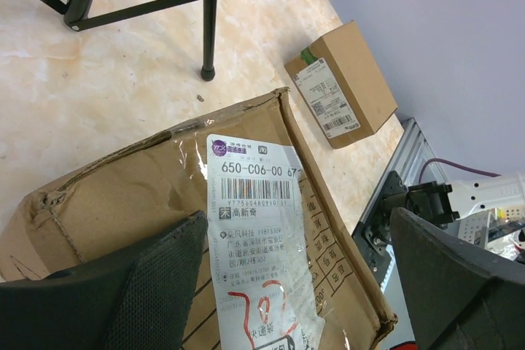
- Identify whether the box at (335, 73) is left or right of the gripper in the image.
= right
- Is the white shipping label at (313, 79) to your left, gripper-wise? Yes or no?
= no
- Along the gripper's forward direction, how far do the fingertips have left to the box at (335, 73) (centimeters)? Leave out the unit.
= 36.7
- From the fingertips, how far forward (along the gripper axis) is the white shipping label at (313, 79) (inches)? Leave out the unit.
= 15.1
